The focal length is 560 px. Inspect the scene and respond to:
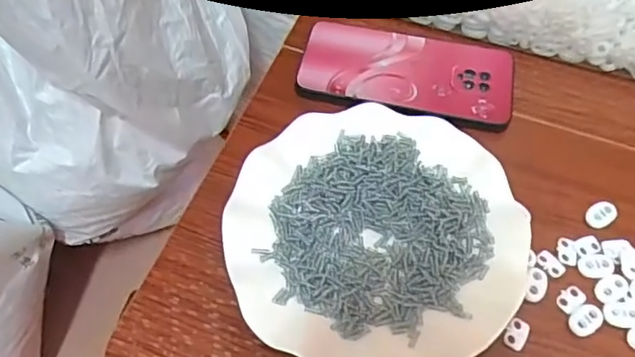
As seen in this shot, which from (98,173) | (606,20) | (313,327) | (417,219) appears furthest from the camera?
(98,173)

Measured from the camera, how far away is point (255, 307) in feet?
1.059

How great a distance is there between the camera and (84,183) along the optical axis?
2.276 ft

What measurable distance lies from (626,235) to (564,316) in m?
0.077

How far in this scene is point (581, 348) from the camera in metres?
0.337

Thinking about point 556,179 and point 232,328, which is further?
point 556,179

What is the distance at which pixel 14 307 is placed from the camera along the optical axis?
699mm

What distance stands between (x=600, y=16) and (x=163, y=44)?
45.4 cm

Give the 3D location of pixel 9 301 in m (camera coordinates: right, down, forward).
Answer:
(-0.381, 0.153, 0.692)

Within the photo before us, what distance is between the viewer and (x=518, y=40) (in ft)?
1.499

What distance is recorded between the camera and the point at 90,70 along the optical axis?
0.607m

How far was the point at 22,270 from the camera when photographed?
70.6 cm

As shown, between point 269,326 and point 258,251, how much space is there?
5.1 cm

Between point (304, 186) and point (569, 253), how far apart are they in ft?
0.588

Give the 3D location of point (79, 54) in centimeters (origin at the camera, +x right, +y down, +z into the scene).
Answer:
(-25.2, -13.2, 59.3)

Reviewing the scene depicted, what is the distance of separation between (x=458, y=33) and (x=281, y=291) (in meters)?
0.276

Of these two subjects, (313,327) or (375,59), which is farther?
(375,59)

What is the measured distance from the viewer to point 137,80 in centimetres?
65.2

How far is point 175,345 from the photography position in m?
0.335

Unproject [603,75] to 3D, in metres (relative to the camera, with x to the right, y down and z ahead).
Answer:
(0.233, -0.084, 0.456)

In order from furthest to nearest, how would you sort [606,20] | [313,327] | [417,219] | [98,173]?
1. [98,173]
2. [606,20]
3. [417,219]
4. [313,327]

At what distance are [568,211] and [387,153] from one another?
13.3cm
